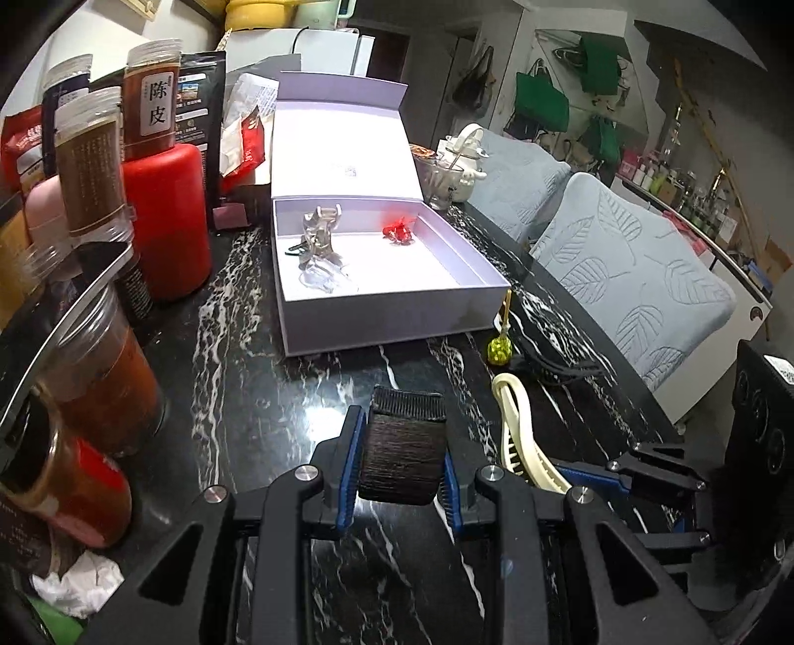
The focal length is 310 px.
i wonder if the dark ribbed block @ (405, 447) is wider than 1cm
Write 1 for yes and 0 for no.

1

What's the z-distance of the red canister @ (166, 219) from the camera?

20.4cm

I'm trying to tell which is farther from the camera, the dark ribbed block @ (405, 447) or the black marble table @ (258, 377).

the black marble table

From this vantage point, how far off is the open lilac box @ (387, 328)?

26.9cm

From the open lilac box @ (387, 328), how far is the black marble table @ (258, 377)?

11.9cm

